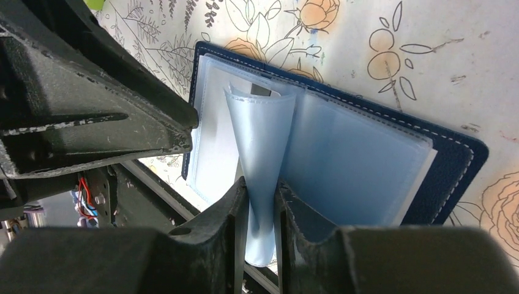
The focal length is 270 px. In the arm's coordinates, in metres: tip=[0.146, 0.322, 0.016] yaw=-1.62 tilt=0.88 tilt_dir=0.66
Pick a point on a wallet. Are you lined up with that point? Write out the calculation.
Wallet: at (380, 168)
Going straight down, the gripper lands at: (272, 177)
Offset right in the picture ≈ 0.062 m
Offset up in the picture ≈ 0.020 m
Picture right, in the arm's axes = (cos(yaw), sin(yaw)) = (cos(-1.62), sin(-1.62)) = (-0.049, -0.999)
Picture up, in the arm's axes = (-sin(yaw), cos(yaw)) = (0.999, -0.049)
Move = offset right × picture right + offset up × picture up = 0.062 × (-0.049, -0.999) + 0.020 × (0.999, -0.049) = (0.017, -0.063) m
Goal = tip + move = (0.146, 0.322) + (0.017, -0.063) = (0.163, 0.259) m
Length of the move = √(0.017² + (-0.063)²) = 0.065 m
Lined up (within 0.02 m)? 0.065 ≥ 0.02, so no
